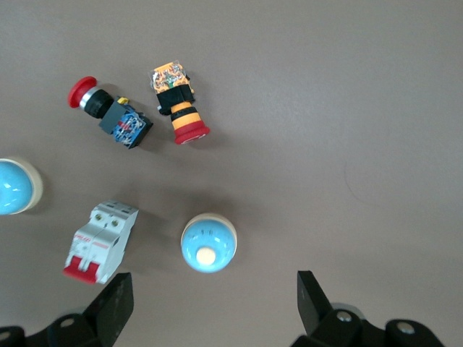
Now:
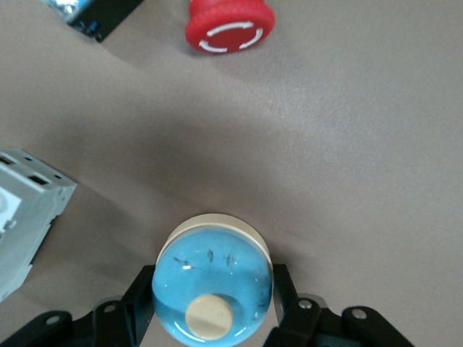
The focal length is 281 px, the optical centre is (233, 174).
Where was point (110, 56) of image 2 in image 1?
[143, 150]
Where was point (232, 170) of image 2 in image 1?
[207, 190]
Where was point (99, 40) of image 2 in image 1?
[137, 145]
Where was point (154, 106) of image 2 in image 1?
[166, 168]
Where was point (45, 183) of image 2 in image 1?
[128, 212]
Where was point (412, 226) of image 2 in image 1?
[298, 199]
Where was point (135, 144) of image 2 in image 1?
[161, 186]
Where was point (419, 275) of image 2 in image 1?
[307, 221]
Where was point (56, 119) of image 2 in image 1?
[124, 182]
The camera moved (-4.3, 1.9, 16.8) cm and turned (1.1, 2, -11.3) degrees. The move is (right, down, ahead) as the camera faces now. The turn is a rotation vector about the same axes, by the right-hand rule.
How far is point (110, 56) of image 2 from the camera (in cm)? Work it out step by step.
Match in image 1: (143, 150)
Lens distortion: small
Corrected for the turn = (143, 150) rotated by (-1.1, -2, 11.3) degrees = (138, 137)
Disparity in y = 137 - 56 = 81 px
Pixels from centre = 137 - 174 = -37 px
Depth = (focal length · move down - pixels from centre · move ahead) / disparity = (281 · 1.9 - (-37) · 16.8) / 81 = (533.9 - (-621.6)) / 81 = 1155.5 / 81 = 14.3 cm
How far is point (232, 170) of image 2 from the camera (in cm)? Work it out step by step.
Match in image 1: (207, 190)
Lens distortion: small
Corrected for the turn = (207, 190) rotated by (-1.1, -2, 11.3) degrees = (194, 189)
Disparity in x = 194 - 232 = -38 px
Pixels from centre = 194 - 233 = -39 px
Depth = (focal length · move right - pixels from centre · move ahead) / disparity = (281 · (-4.3) - (-39) · 16.8) / (-38) = (-1208.3 - (-655.2)) / (-38) = -553.1 / (-38) = 14.6 cm
